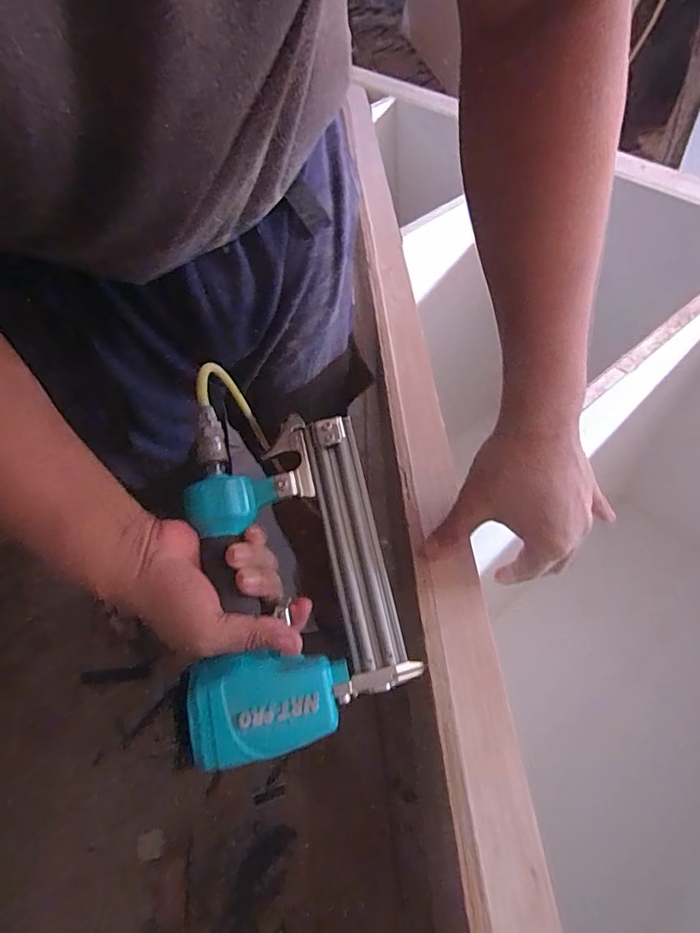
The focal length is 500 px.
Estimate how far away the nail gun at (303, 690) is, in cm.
38.1
